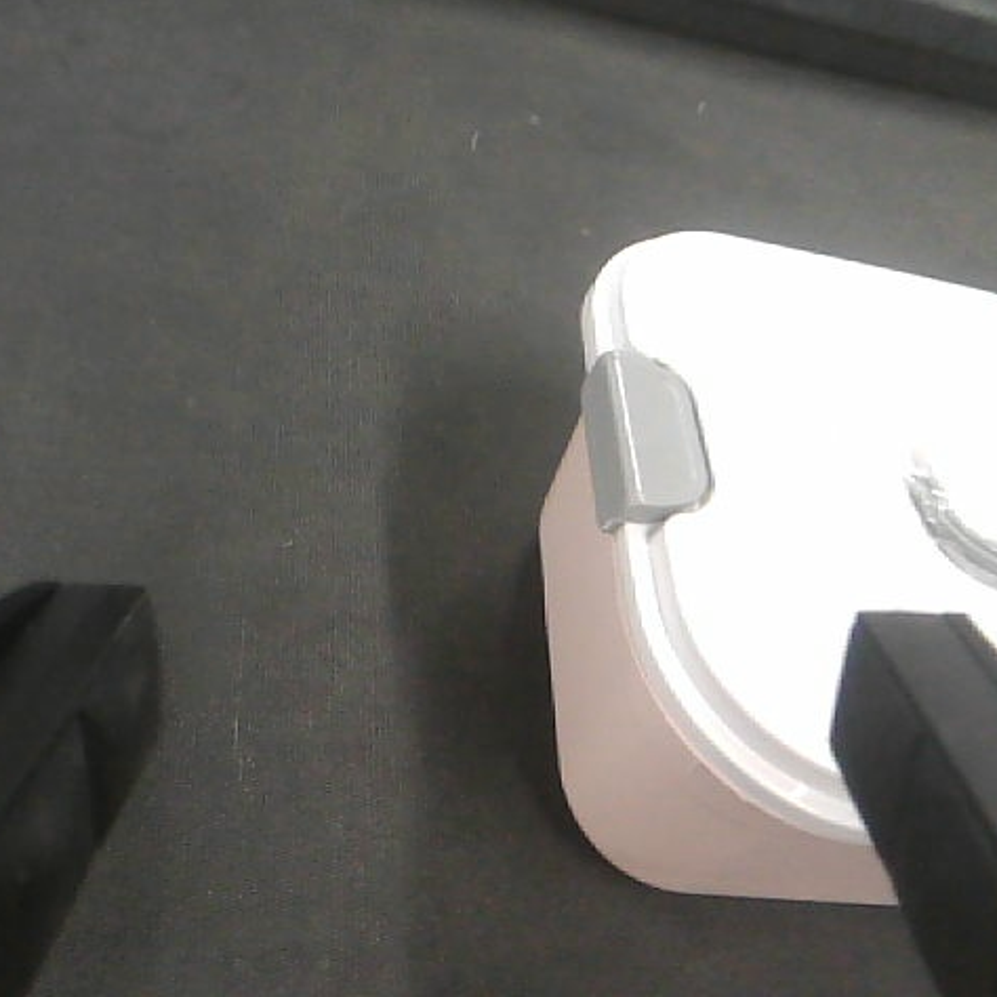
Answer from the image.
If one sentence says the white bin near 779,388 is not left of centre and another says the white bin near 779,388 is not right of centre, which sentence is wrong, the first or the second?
the second
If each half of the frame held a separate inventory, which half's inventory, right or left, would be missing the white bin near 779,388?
left
